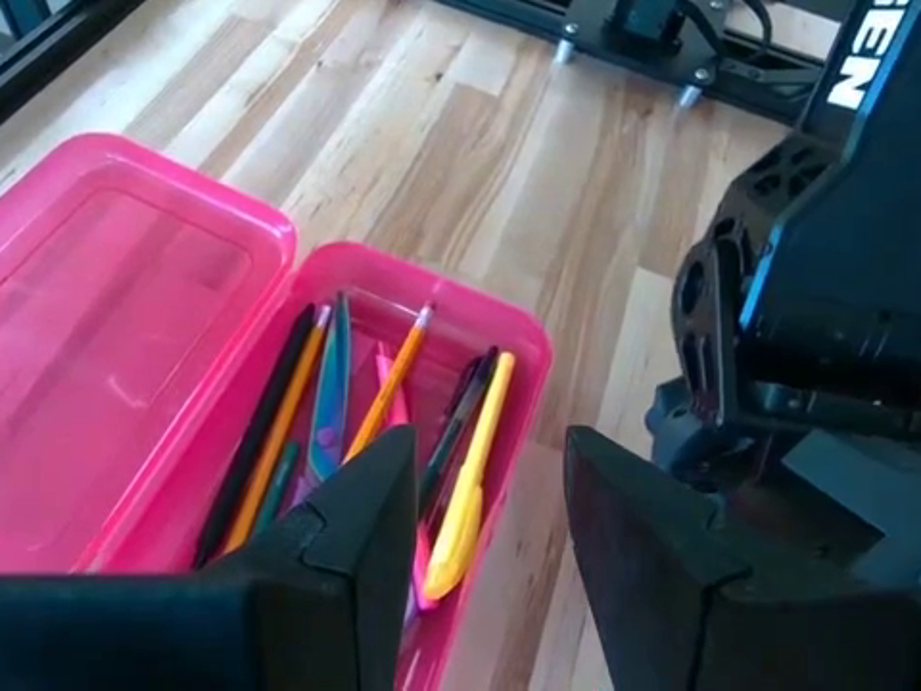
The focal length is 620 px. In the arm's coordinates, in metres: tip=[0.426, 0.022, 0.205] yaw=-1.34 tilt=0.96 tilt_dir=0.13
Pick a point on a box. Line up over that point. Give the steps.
Box: at (48, 375)
Spot straight below the gripper: (404, 649)
Error right in the picture ≈ -0.187 m
Error up in the picture ≈ 0.122 m
Picture right, in the arm's axes = (cos(yaw), sin(yaw)) = (cos(-1.34), sin(-1.34)) = (0.229, -0.973)
Picture up, in the arm's axes = (-sin(yaw), cos(yaw)) = (0.973, 0.229)
Move = error right × picture right + error up × picture up = -0.187 × (0.229, -0.973) + 0.122 × (0.973, 0.229) = (0.076, 0.210) m
Goal = tip + move = (0.426, 0.022) + (0.076, 0.210) = (0.502, 0.232) m
Length of the move = √(0.076² + 0.210²) = 0.223 m
Lined up before the move (within 0.02 m)? 0.223 ≥ 0.02, so no
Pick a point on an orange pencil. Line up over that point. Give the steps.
Orange pencil: at (283, 419)
Spot straight below the gripper: (404, 649)
Error right in the picture ≈ -0.067 m
Error up in the picture ≈ 0.104 m
Picture right, in the arm's axes = (cos(yaw), sin(yaw)) = (cos(-1.34), sin(-1.34)) = (0.229, -0.973)
Picture up, in the arm's axes = (-sin(yaw), cos(yaw)) = (0.973, 0.229)
Move = error right × picture right + error up × picture up = -0.067 × (0.229, -0.973) + 0.104 × (0.973, 0.229) = (0.086, 0.089) m
Goal = tip + move = (0.426, 0.022) + (0.086, 0.089) = (0.512, 0.111) m
Length of the move = √(0.086² + 0.089²) = 0.124 m
Lined up before the move (within 0.02 m)? 0.124 ≥ 0.02, so no
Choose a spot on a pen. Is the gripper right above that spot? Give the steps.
Pen: at (459, 530)
Spot straight below the gripper: (404, 649)
Error right in the picture ≈ 0.021 m
Error up in the picture ≈ 0.045 m
Picture right, in the arm's axes = (cos(yaw), sin(yaw)) = (cos(-1.34), sin(-1.34)) = (0.229, -0.973)
Picture up, in the arm's axes = (-sin(yaw), cos(yaw)) = (0.973, 0.229)
Move = error right × picture right + error up × picture up = 0.021 × (0.229, -0.973) + 0.045 × (0.973, 0.229) = (0.049, -0.010) m
Goal = tip + move = (0.426, 0.022) + (0.049, -0.010) = (0.475, 0.012) m
Length of the move = √(0.049² + (-0.010)²) = 0.050 m
Lined up (within 0.02 m)? 0.050 ≥ 0.02, so no
